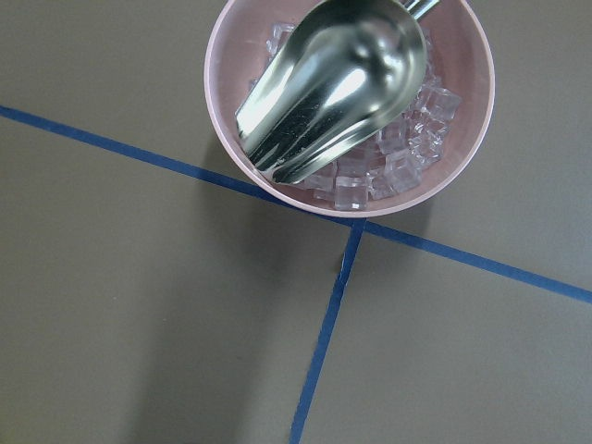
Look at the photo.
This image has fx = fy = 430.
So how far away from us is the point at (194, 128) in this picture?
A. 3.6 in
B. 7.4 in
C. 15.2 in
C
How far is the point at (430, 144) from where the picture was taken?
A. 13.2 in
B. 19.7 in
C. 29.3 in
A
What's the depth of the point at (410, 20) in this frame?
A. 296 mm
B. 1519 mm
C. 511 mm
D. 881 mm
A
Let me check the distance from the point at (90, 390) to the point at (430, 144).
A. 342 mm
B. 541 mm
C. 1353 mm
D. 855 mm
A
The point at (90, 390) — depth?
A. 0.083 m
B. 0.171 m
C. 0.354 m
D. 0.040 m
C
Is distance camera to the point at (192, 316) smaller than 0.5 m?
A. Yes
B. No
A
